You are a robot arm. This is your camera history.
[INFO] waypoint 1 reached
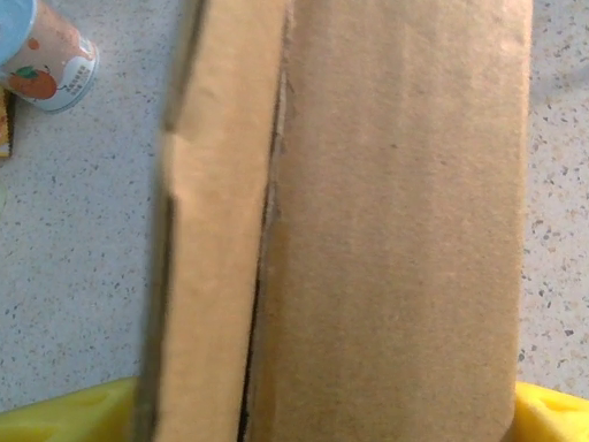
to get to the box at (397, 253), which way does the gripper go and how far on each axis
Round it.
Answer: It's 0.01 metres right, 0.04 metres up and 0.01 metres back.
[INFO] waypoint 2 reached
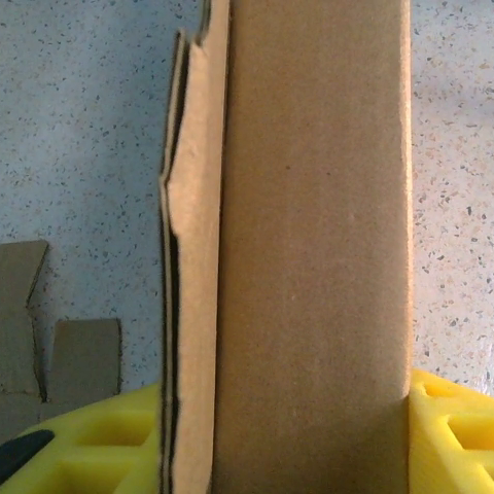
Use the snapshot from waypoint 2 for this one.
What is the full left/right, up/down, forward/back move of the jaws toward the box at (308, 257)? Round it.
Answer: Move the gripper 0.00 metres right, 0.04 metres up and 0.00 metres back.
